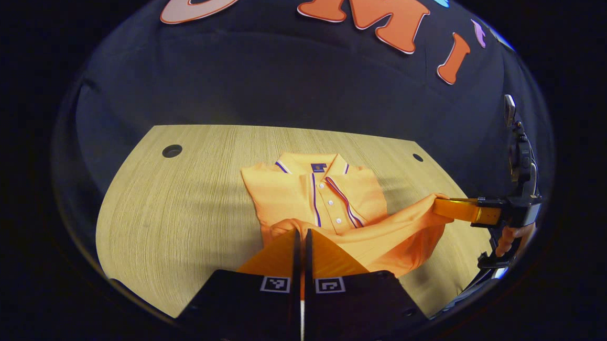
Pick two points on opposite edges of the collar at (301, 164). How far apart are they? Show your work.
True size ≈ 18.1 cm
Edges: (276, 164), (348, 166)
Size in pixels = √((348 − 276)² + (166 − 164)²) = 72 px
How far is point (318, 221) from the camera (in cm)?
27.6
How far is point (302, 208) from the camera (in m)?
0.293
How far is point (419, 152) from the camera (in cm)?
64.3
